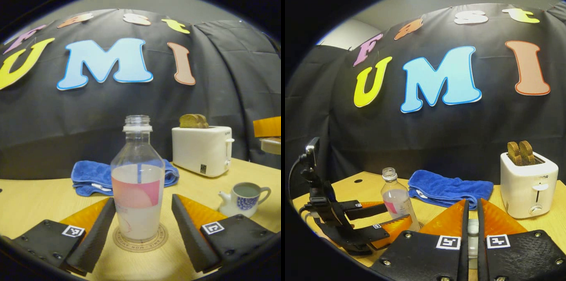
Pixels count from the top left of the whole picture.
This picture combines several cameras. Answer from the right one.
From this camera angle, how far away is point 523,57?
32.2 centimetres

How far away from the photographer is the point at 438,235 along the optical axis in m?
0.064

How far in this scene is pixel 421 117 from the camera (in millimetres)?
557

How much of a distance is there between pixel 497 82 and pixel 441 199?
513mm

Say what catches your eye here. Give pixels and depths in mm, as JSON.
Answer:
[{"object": "teapot lid", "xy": [473, 229], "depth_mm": 72}]

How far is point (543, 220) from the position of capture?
0.174 m

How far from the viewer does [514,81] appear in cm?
36.4

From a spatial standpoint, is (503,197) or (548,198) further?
(503,197)

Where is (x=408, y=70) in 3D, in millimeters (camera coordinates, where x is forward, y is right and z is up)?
(563, -114, 375)

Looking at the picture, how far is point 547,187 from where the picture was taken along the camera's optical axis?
0.170 m

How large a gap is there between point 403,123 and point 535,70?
0.622m

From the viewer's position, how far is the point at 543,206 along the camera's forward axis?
183mm

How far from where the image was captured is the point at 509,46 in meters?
0.335

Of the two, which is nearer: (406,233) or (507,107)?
(406,233)

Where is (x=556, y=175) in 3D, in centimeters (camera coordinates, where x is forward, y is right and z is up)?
(17.1, 27.3, -8.9)

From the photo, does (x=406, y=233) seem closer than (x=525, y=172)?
Yes

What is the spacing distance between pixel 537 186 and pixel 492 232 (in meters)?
0.227

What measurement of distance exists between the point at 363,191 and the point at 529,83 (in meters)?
0.904
